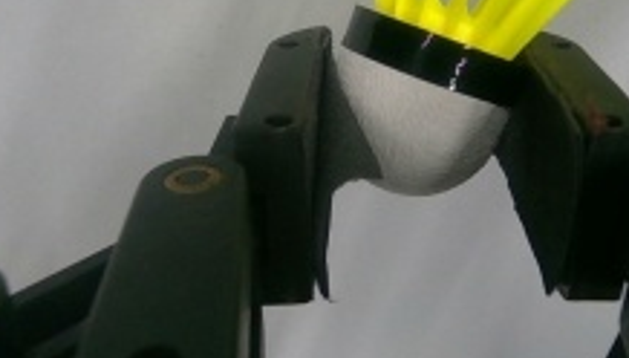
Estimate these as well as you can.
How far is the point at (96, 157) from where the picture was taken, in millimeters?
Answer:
151 millimeters
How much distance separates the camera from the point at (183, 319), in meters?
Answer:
0.059 meters
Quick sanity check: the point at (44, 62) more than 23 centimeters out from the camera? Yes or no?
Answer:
No
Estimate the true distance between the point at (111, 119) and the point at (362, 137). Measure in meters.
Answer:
0.077 meters
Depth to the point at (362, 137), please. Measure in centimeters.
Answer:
9.4 centimeters
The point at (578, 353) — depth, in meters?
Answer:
0.173 meters
